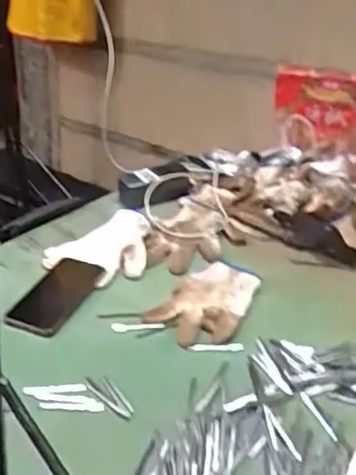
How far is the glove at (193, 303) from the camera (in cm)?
76.8
